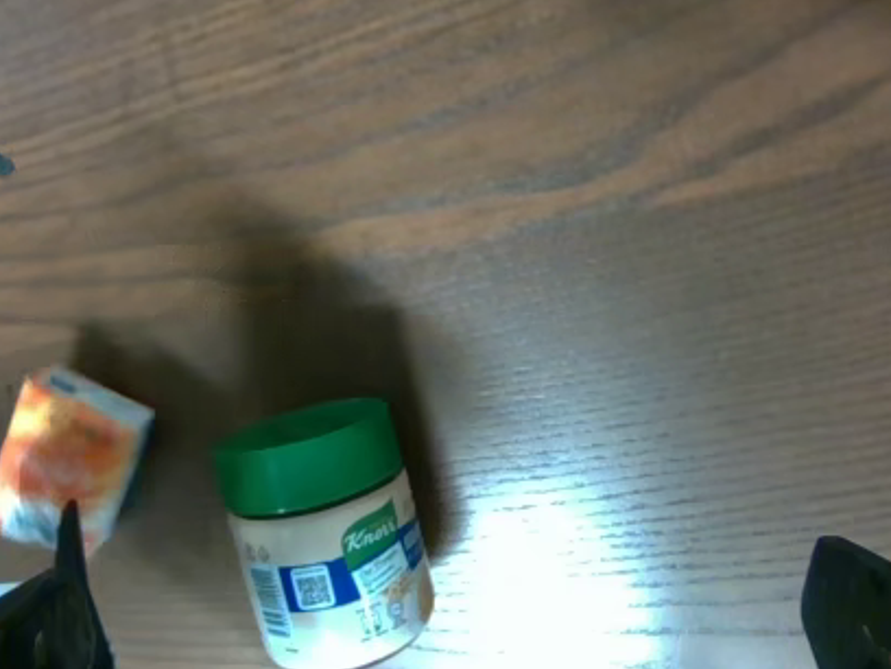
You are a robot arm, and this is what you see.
Relative to the jaws, the side-to-side position of the jar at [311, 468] is 39 millimeters to the left.
Moving straight along its axis, the tool tip reaches the level of the orange packet after 178 millimeters.
The left/right displacement of the orange packet relative to the tool tip is 145 millimeters to the left.
The remaining forward travel before the fingers are even with the jar is 123 millimeters.
